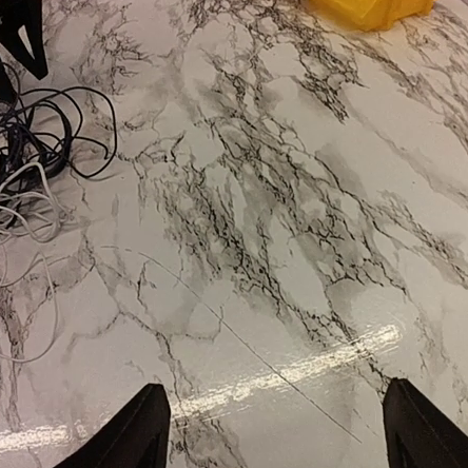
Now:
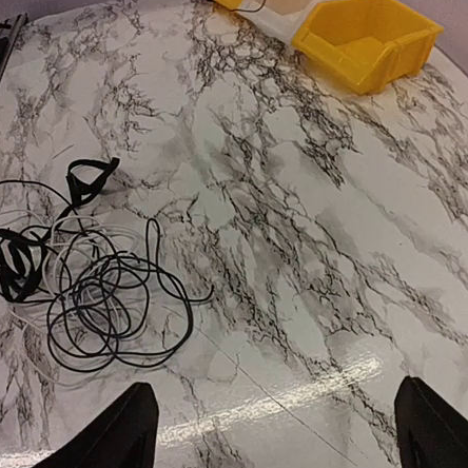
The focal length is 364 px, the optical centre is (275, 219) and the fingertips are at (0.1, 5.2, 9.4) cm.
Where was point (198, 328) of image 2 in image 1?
[178, 277]
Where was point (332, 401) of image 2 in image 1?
[333, 363]
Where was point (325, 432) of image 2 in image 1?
[324, 401]
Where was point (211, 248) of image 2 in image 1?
[196, 188]
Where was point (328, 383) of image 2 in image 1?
[328, 341]
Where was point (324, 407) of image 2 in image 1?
[323, 371]
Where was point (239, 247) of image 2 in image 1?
[227, 186]
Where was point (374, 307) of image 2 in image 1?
[384, 252]
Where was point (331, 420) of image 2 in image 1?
[331, 386]
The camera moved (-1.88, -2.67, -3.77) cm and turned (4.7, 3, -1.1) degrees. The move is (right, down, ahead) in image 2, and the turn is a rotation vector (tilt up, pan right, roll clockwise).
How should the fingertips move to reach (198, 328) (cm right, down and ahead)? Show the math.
Match in image 1: (178, 277)
Lens distortion: small
Corrected for the turn = (178, 277) rotated by (-4.7, -3, 1.1) degrees = (154, 307)
Disparity in x = 154 - 198 = -44 px
Pixels from centre = 154 - 275 = -121 px
Depth = (focal length × move right - pixels from centre × move ahead) / disparity = (364 × (-1.88) - (-121) × (-3.77)) / (-44) = (-684.32 - 456.17) / (-44) = -1140.49 / (-44) = 25.9 cm
Right of the camera ≈ -5.7 cm
Down from the camera ≈ 8.1 cm
Offset = (right, down, depth) - fingertips = (-5.7, 8.1, 25.9) - (0.1, 5.2, 9.4) = (-5.8, 2.9, 16.5) cm
Would the fingertips close on that exact spot? no
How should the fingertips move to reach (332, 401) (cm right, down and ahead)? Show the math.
Match in image 1: (333, 363)
Lens distortion: too large to triangulate
Estimated depth ≈ 23.8 cm
Right of the camera ≈ 4.1 cm
Down from the camera ≈ 13.0 cm
Offset = (right, down, depth) - fingertips = (4.1, 13.0, 23.8) - (0.1, 5.2, 9.4) = (4.0, 7.8, 14.4) cm
Would the fingertips close on that exact spot? no
